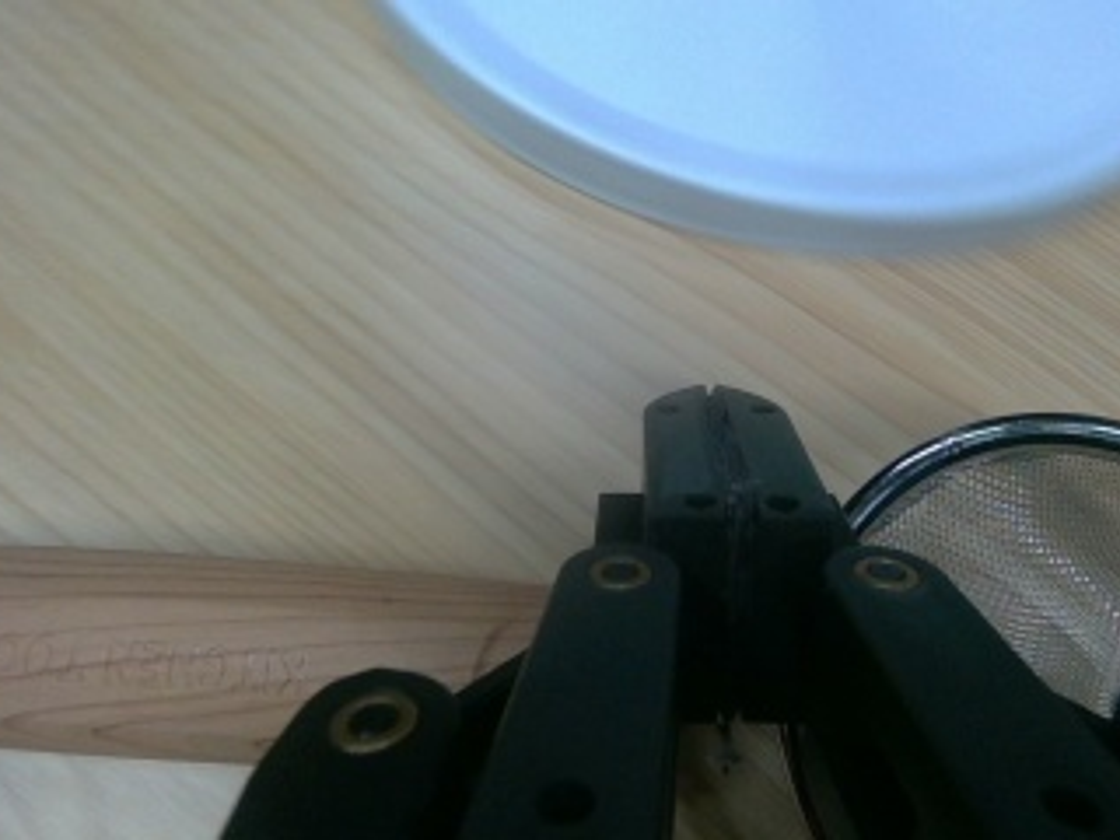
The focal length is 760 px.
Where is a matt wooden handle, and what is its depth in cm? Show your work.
Position in the image: (75, 652)
Edge pixels: (207, 757), (219, 561)
Apparent span = √((219 − 207)² + (757 − 561)²) = 196 px
Real span ≈ 2.6 cm
Depth = focal length × real span ÷ apparent span = 760 × 2.6 ÷ 196 = 10.1 cm
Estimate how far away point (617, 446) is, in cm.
12.3
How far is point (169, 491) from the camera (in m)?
0.111
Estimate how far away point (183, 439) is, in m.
0.115
